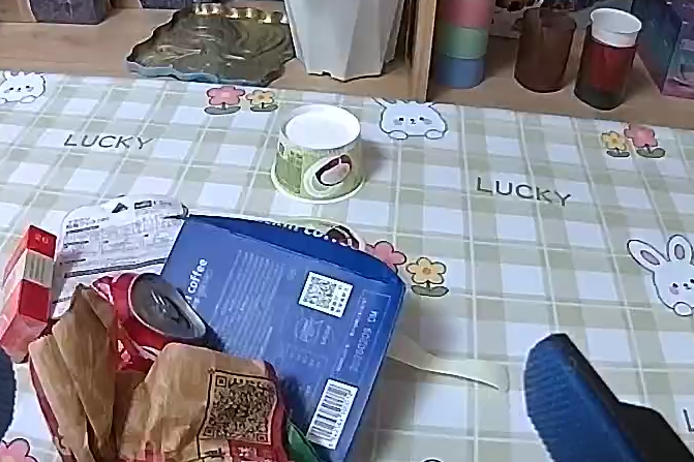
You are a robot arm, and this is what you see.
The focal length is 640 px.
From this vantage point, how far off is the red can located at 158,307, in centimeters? 34.9 centimeters.
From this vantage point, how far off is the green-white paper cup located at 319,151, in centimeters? 53.3 centimeters.
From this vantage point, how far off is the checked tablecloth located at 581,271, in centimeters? 47.9 centimeters.
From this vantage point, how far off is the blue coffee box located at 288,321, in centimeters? 36.9 centimeters.
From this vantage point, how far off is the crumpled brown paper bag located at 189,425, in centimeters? 29.3 centimeters.
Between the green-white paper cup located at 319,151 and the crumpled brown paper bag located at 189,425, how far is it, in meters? 0.289 meters.
